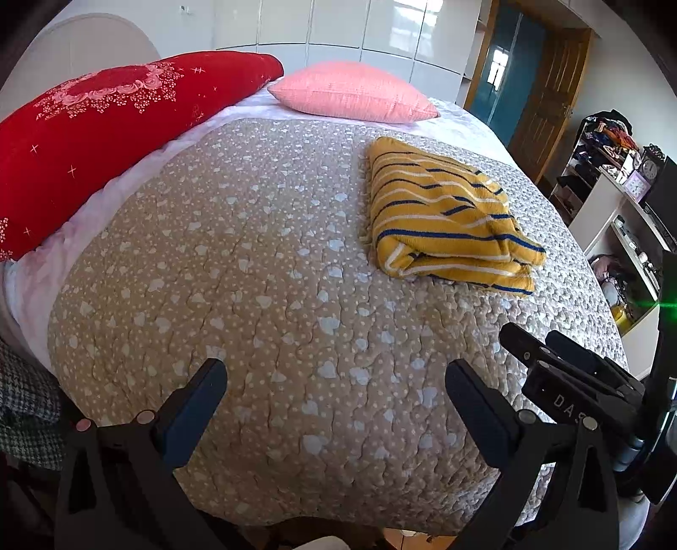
1. How far is it from the spot at pixel (385, 129) over to the spot at pixel (472, 174), in m?
Roughly 0.347 meters.
2. Is the spot at pixel (409, 284) farther from the camera than the spot at pixel (385, 129)?
No
3. The spot at pixel (214, 108) vs the spot at pixel (328, 334): is the first one nearer the camera?
No
4. What's the range from the camera to the spot at pixel (472, 174), in m?
Depth: 0.296 meters.
5. depth from camera for the spot at pixel (394, 84)
I need it in m.
The spot at pixel (394, 84) sits about 0.482 meters away.
6. Estimate how far from the lens the spot at pixel (349, 137) is. I need it in m.
The depth is 0.487 meters.
7. Estimate the real-world distance between the spot at pixel (328, 334) and the spot at pixel (214, 108). I need it in m.
Straight line: 0.665 meters.
